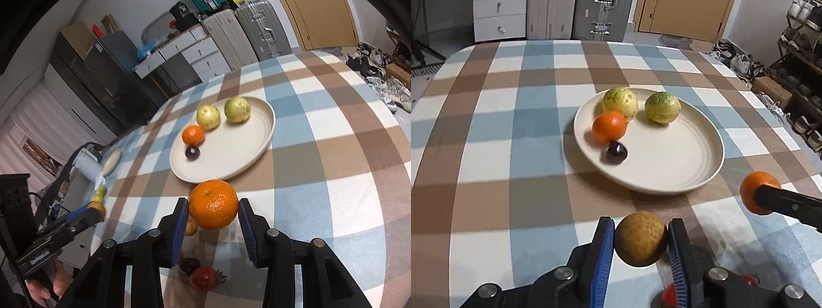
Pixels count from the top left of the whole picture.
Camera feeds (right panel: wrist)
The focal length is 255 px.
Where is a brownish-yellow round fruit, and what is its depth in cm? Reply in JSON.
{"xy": [641, 238], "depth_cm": 11.9}
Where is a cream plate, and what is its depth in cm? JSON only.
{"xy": [688, 164], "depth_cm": 36.3}
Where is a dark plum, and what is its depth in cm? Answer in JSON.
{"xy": [617, 152], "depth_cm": 32.5}
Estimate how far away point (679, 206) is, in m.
0.315
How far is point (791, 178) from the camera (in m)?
0.407
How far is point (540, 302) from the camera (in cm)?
6.3
